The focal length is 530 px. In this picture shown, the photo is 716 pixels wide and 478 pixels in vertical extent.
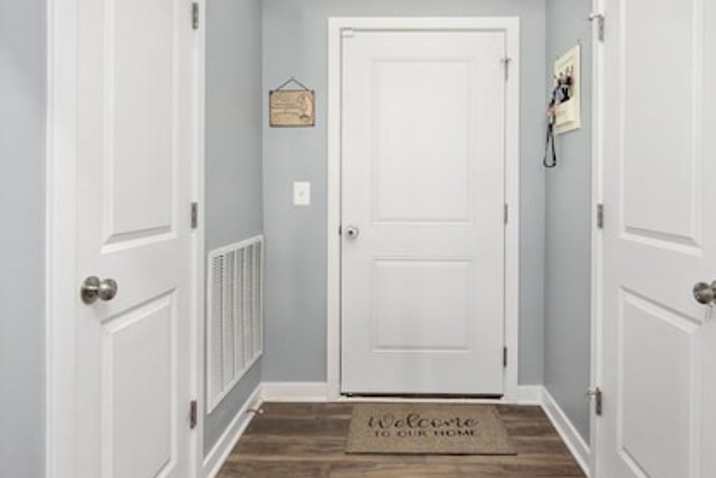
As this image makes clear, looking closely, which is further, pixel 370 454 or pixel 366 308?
pixel 366 308

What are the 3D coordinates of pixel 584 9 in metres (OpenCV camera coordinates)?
(0.95, -0.96, 2.07)

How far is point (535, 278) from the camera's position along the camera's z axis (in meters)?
2.76

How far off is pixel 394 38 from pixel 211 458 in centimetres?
211

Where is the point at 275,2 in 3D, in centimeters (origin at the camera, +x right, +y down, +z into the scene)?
(-43, -126, 273)

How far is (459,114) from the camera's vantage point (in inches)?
106

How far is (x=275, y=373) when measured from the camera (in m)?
2.93

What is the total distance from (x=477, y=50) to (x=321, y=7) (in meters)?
0.85

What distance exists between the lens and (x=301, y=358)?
2.91 m

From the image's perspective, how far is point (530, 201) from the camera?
272 cm

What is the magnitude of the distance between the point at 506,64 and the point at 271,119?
1.27 meters

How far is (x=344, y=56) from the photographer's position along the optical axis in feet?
8.95

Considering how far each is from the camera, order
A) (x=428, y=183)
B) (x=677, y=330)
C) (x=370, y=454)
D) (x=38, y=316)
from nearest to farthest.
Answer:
(x=38, y=316) < (x=677, y=330) < (x=370, y=454) < (x=428, y=183)

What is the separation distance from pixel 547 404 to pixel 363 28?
2.16 m

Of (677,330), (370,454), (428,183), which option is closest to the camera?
(677,330)

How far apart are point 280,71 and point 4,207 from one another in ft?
6.41

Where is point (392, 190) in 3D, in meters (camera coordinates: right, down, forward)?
(0.19, -0.26, 2.78)

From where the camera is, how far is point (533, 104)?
2658mm

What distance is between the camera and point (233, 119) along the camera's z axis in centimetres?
235

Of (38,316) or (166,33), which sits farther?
(166,33)

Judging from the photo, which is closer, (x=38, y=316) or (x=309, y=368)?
(x=38, y=316)

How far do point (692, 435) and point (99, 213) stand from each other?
1.63 meters

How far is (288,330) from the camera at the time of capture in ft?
9.50
